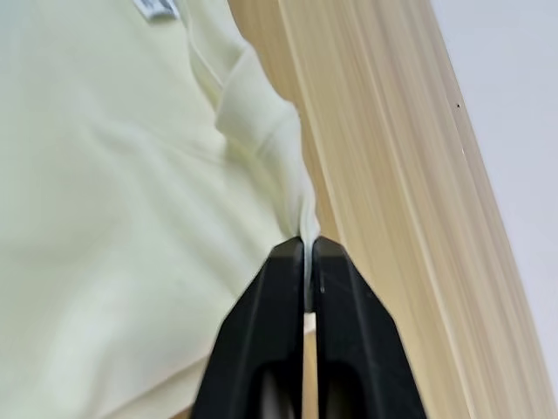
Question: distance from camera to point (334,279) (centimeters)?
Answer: Depth: 6.7 centimeters.

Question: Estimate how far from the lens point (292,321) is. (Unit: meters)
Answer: 0.059 meters from the camera.

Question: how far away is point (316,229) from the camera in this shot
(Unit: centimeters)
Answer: 9.1 centimeters from the camera.

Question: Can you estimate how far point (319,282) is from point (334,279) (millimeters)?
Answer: Approximately 4 millimeters.

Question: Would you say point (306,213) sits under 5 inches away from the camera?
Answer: Yep

